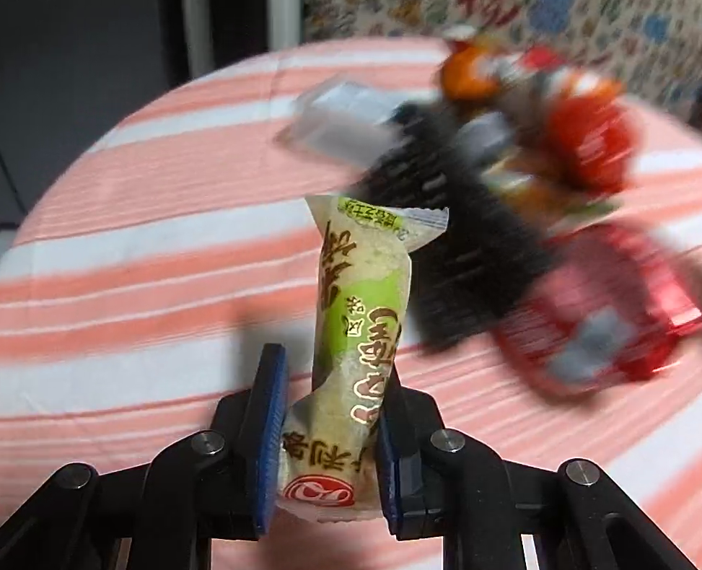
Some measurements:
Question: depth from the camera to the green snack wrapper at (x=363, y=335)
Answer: 102 mm

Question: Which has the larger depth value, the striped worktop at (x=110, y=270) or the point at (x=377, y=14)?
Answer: the point at (x=377, y=14)

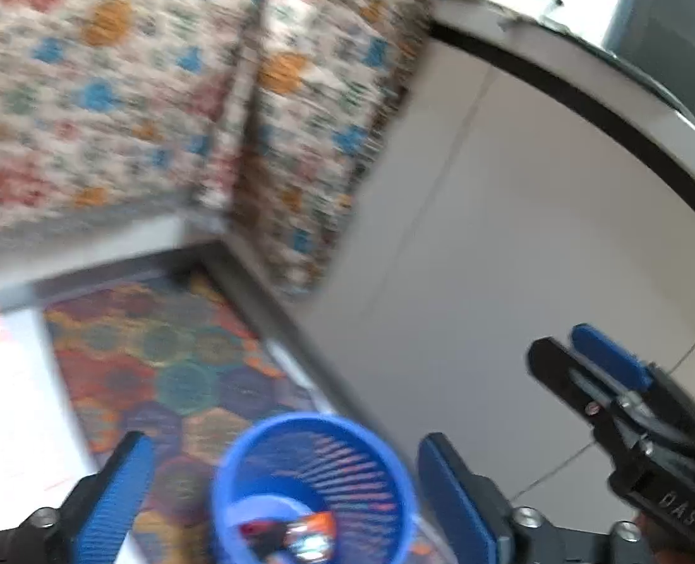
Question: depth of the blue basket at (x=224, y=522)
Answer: 372 mm

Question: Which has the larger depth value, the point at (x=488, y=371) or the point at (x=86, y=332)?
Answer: the point at (x=86, y=332)

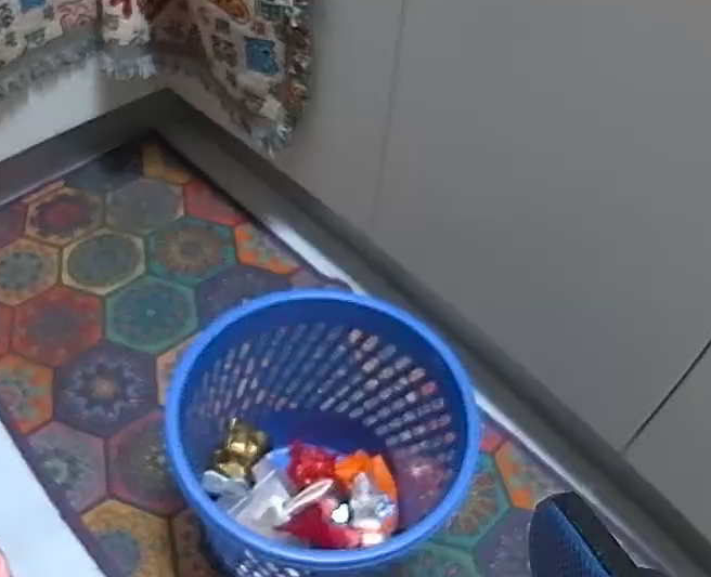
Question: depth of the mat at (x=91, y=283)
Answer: 890 mm

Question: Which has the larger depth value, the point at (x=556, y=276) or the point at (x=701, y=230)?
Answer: the point at (x=556, y=276)

